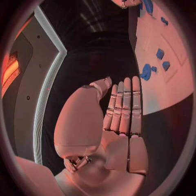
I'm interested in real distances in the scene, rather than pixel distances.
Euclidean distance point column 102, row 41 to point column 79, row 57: 0.59m.
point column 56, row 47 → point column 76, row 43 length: 0.60m.
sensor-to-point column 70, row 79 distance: 0.95m.
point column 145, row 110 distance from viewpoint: 0.20m.
